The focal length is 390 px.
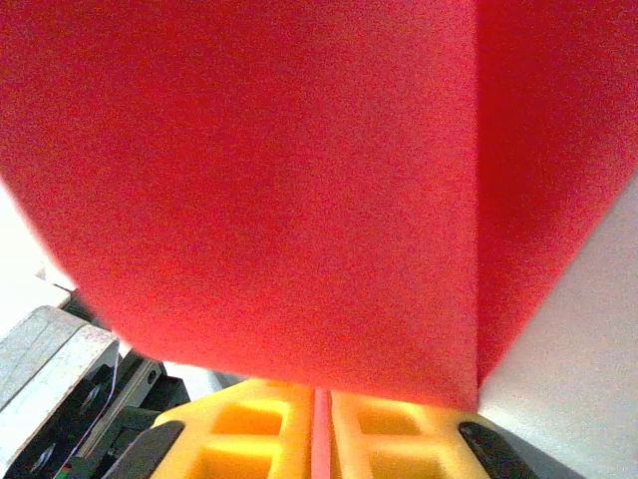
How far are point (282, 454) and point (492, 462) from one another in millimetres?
29

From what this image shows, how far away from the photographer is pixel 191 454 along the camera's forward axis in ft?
0.186

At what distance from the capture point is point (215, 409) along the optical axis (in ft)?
0.226

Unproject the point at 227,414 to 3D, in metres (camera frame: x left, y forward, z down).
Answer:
(0.016, 0.070, 0.031)

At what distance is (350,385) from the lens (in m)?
0.073

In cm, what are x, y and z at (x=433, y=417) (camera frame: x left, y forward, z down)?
(-2.0, 6.6, 3.0)

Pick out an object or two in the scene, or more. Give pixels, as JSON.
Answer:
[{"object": "red paper", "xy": [279, 180]}]

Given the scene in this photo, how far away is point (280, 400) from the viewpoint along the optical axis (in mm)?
71

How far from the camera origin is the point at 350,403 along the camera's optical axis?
0.230 ft

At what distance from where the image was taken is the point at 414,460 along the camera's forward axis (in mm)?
59

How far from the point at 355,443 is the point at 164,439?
0.029 meters

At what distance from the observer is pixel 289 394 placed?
73 millimetres

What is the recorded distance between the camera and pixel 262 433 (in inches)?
2.82
